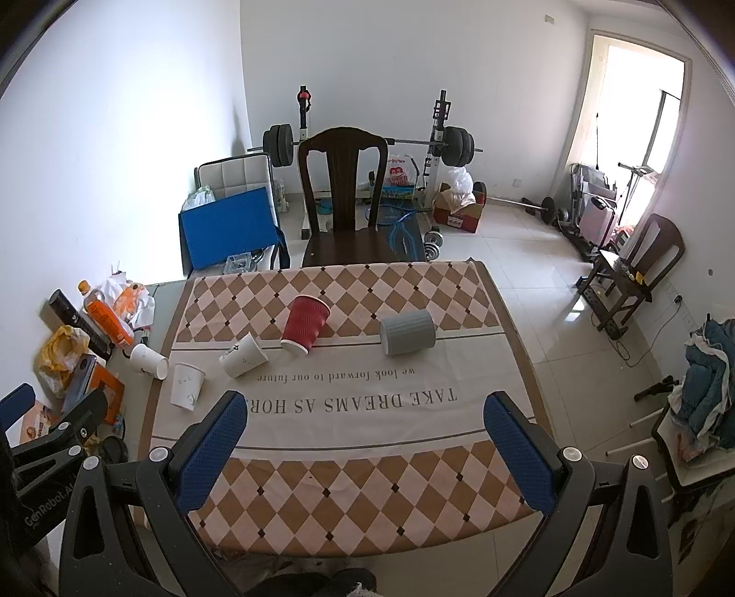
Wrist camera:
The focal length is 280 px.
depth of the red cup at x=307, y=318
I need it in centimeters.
approximately 58.2 centimeters
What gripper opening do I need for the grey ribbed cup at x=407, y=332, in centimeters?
approximately 11.0 centimeters
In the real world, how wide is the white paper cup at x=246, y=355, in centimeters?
approximately 6.0 centimeters
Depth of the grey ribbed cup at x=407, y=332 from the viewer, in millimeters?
approximately 559 millimeters
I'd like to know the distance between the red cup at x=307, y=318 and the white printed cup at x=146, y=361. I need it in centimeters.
approximately 40.3 centimeters
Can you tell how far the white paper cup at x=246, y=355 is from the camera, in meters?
approximately 0.532 meters
